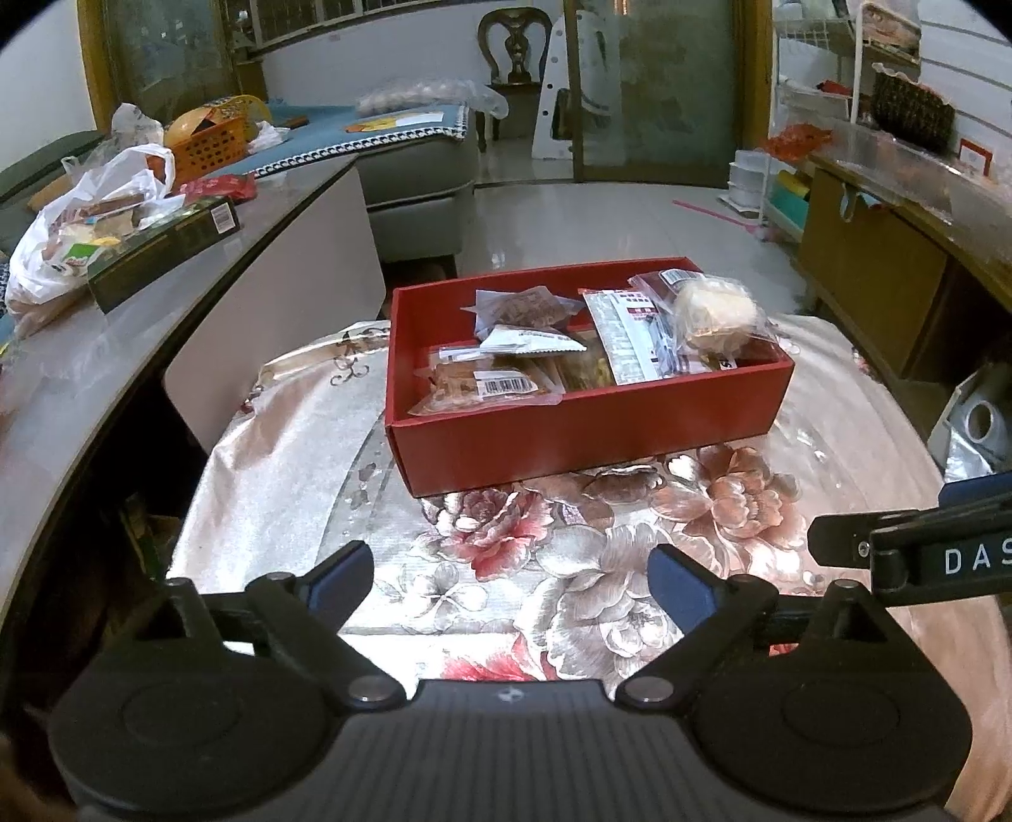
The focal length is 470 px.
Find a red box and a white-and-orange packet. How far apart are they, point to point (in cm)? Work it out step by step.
Red box: pixel (587, 435), depth ≈ 30.2 cm
White-and-orange packet: pixel (531, 341), depth ≈ 32.1 cm
Difference in the image plane ≈ 7.4 cm
Depth difference = 32.1 − 30.2 = 1.9 cm
Straight-line distance = √(difference in the image plane² + depth difference²) = √(7.4² + 1.9²) = 7.6 cm
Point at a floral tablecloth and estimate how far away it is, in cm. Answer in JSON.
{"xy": [569, 569], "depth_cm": 27.6}
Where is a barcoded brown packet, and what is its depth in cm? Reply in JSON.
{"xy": [487, 386], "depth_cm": 28.8}
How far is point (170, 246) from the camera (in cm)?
37.4
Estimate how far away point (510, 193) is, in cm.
163.3
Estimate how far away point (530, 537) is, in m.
0.293
